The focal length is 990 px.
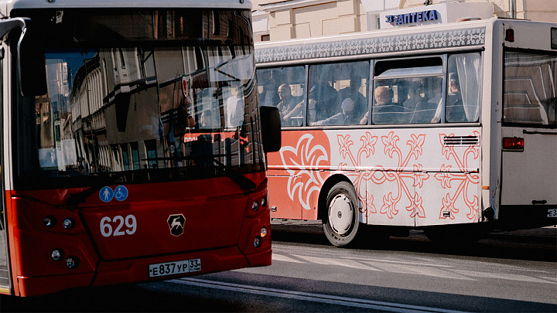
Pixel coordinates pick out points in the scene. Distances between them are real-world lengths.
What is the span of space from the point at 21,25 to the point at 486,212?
20.8 ft

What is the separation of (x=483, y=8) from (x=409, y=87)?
364 inches

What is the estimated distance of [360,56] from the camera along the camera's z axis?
13.3m

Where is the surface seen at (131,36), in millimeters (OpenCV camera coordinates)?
(-1192, -970, 8016)

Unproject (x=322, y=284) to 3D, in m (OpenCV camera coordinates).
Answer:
(0.44, 1.27, 9.82)

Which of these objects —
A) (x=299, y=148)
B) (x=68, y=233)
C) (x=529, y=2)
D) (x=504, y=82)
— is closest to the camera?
(x=68, y=233)

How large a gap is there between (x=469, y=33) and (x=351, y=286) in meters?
3.97

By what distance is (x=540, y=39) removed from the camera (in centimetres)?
1208

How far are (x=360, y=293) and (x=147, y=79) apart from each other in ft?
9.53

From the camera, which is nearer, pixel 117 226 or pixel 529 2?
pixel 117 226

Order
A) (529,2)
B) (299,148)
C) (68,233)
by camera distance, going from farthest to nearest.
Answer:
1. (529,2)
2. (299,148)
3. (68,233)

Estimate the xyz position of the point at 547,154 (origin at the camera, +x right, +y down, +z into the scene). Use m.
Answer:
(3.28, -0.02, 12.09)

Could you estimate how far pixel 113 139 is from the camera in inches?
311

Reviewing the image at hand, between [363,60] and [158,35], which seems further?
[363,60]

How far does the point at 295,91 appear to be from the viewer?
46.3ft

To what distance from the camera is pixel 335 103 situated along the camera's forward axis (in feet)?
44.6

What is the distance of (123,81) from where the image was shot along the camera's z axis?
7941mm

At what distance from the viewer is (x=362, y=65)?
13.3 metres

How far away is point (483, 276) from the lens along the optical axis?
10375 millimetres

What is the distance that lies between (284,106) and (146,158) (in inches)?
250

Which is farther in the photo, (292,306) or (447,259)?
(447,259)

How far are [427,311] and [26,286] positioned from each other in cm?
322

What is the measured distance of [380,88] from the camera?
13125 mm
